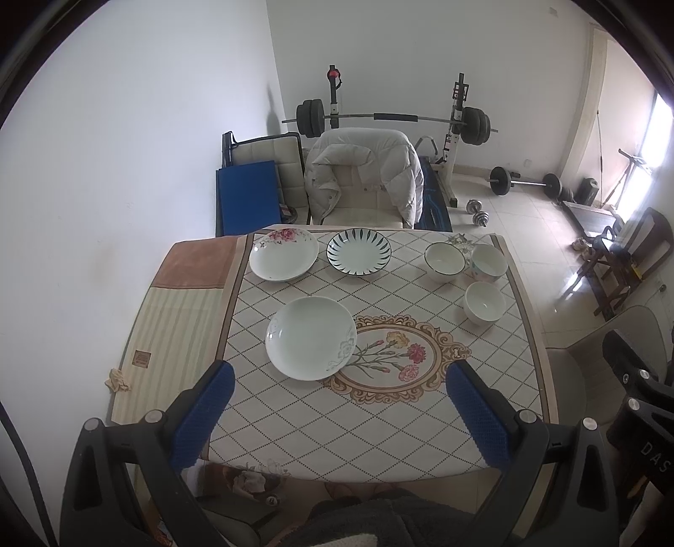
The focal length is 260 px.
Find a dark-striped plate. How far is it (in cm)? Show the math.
Location: (359, 253)
Endpoints: (326, 252), (391, 252)
Apparent size = 391 - 326 = 65 px
Physical size ≈ 18.8 cm
Distance from the camera = focal length · physical size / apparent size = 260 · 18.8 / 65 = 75.2 cm
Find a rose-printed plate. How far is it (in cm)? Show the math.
Location: (283, 253)
Endpoints: (248, 262), (318, 247)
Apparent size = √((318 - 248)² + (262 - 247)²) = 72 px
Physical size ≈ 21.1 cm
Distance from the camera = focal length · physical size / apparent size = 260 · 21.1 / 72 = 76.2 cm
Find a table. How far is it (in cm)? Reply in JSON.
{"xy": [522, 337], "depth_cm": 53.9}
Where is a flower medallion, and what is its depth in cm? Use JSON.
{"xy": [398, 356], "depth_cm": 55.3}
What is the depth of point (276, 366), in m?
0.529
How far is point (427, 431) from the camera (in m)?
0.448
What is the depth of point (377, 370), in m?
0.538
